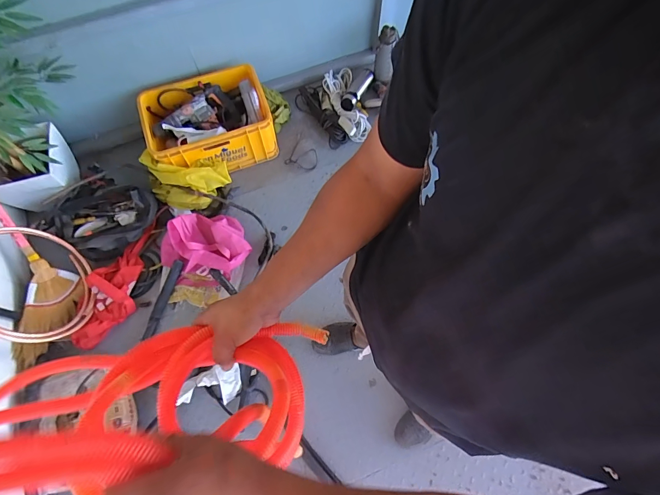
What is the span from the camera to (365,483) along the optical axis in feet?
3.910

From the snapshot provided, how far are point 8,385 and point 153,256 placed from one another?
99.2cm

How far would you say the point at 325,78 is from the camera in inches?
63.75

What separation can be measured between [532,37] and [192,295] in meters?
1.397

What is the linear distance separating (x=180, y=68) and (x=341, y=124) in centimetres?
66.4

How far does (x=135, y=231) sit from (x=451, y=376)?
4.537 ft

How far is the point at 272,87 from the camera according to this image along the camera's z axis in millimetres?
1684

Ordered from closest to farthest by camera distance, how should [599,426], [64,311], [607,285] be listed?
[607,285]
[599,426]
[64,311]

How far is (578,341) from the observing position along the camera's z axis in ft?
0.697

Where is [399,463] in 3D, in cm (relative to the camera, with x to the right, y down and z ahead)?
(22.8, 70.9, 120.8)

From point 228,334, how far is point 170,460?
18.0 centimetres

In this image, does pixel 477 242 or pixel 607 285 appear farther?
pixel 477 242

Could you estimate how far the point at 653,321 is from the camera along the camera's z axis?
0.180m

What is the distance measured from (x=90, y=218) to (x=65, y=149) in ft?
1.051

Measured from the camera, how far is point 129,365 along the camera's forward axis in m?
0.478

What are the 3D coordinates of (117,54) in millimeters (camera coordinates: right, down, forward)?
(-710, -646, 1232)

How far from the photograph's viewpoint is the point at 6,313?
1.234 meters

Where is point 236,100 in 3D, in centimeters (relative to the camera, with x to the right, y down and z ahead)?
(-38.5, -60.7, 152.4)

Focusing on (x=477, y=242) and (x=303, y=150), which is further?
(x=303, y=150)

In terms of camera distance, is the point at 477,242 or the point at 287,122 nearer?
the point at 477,242

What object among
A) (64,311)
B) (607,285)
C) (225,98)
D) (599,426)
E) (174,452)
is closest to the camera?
(607,285)

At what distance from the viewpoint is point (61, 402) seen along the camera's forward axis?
1.650ft

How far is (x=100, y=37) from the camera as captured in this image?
3.833ft
